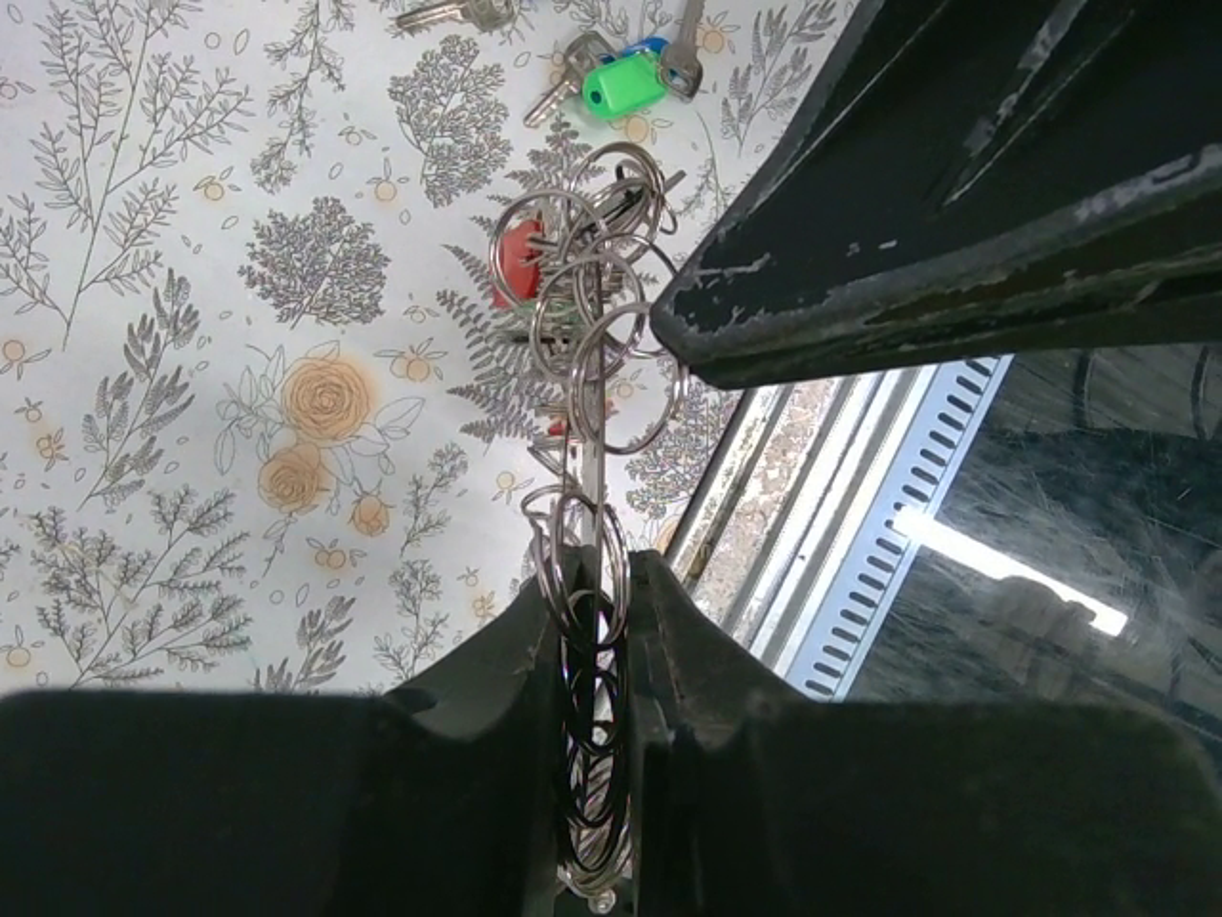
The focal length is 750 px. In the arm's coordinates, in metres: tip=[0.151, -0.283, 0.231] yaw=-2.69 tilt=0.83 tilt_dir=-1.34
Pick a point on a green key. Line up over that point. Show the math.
Green key: pixel (625, 85)
Going straight down, the gripper lands at: (498, 473)
Offset right in the picture: about 0.056 m
Offset up in the picture: about 0.180 m
Picture right, in the arm's axes = (cos(yaw), sin(yaw)) = (cos(-2.69), sin(-2.69)) = (-0.900, -0.436)
Picture up, in the arm's axes = (-sin(yaw), cos(yaw)) = (0.436, -0.900)
Move = offset right * picture right + offset up * picture up = 0.056 * (-0.900, -0.436) + 0.180 * (0.436, -0.900) = (0.028, -0.186) m
New position = tip + move = (0.151, -0.283) + (0.028, -0.186) = (0.179, -0.469) m
Length of the move = sqrt(0.028^2 + (-0.186)^2) = 0.188 m
Lined up already (within 0.02 m)? 0.188 >= 0.02, so no
